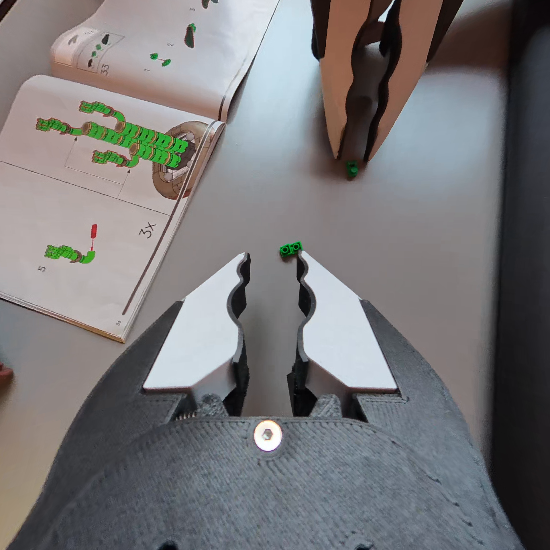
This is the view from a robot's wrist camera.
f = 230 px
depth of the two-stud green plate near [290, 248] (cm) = 17.3
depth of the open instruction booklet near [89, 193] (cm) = 18.8
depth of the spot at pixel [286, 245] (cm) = 17.3
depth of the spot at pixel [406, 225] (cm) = 18.1
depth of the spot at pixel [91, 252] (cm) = 17.7
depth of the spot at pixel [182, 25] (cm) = 23.2
